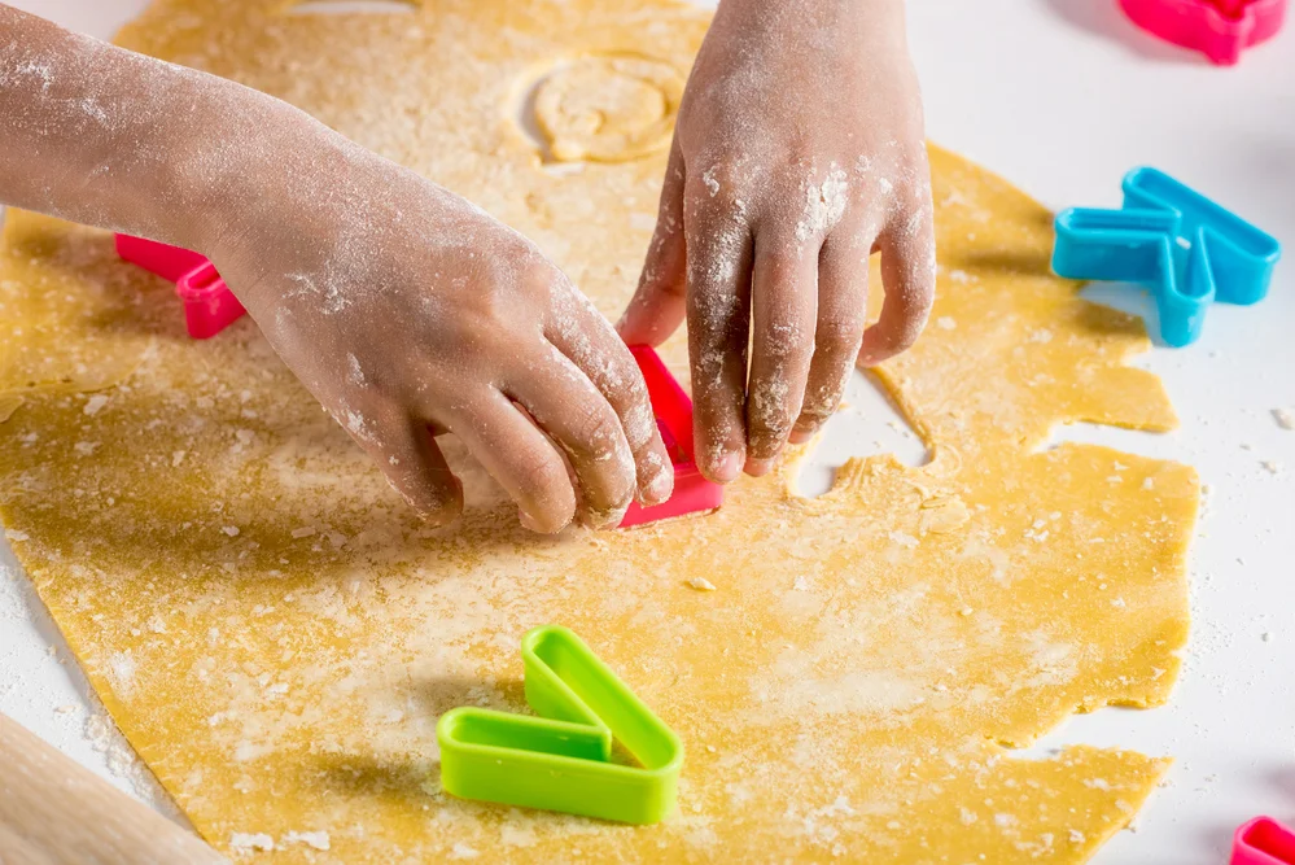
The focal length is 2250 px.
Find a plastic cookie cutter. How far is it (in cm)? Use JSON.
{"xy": [565, 742], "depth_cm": 44.8}
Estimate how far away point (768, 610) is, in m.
0.486
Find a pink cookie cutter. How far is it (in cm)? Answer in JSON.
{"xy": [674, 445], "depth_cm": 50.8}
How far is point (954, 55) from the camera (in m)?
0.668
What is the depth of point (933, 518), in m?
0.507
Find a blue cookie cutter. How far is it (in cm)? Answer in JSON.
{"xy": [1169, 250], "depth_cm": 55.9}
